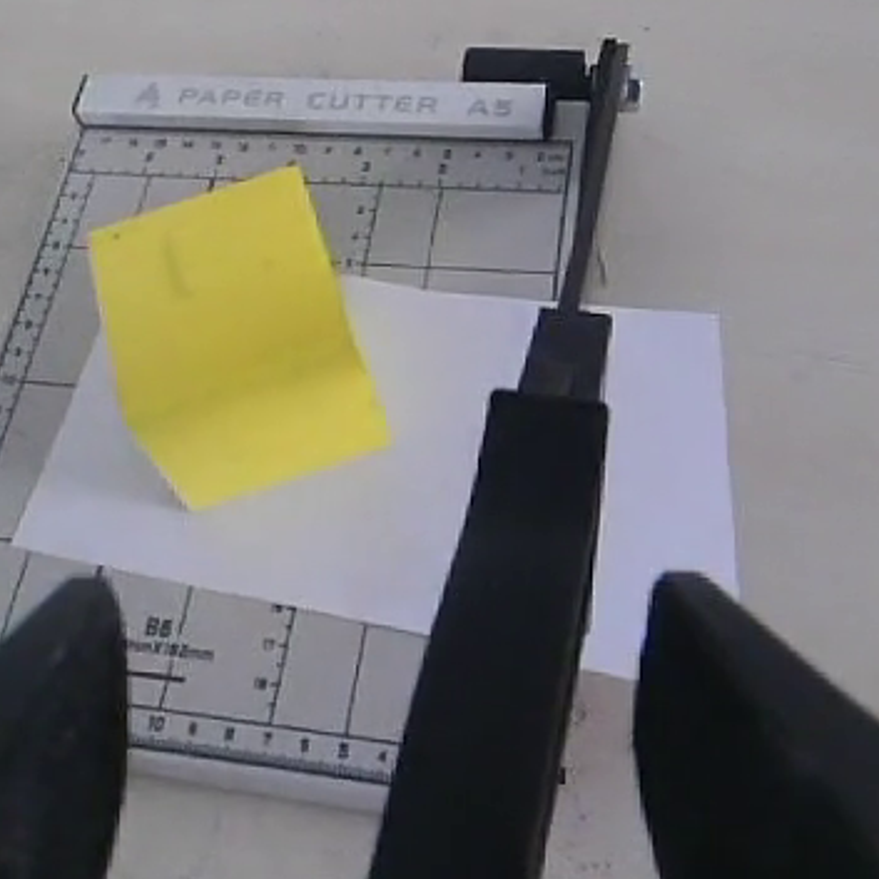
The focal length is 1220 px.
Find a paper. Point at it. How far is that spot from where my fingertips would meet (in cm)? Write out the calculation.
Where the fingertips would meet: pixel (382, 659), depth ≈ 12.0 cm
Paper: pixel (245, 387), depth ≈ 29.7 cm
Ahead = object depth - fingertip depth = 29.7 - 12.0 = 17.7 cm
Right of the fingertips ≈ -3.4 cm
Down from the fingertips ≈ -1.9 cm
Distance = sqrt(ahead^2 + right^2 + down^2) = sqrt(17.7^2 + (-3.4)^2 + (-1.9)^2) = 18.1 cm
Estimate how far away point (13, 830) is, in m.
0.086
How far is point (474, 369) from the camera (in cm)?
35.2
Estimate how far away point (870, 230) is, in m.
0.396
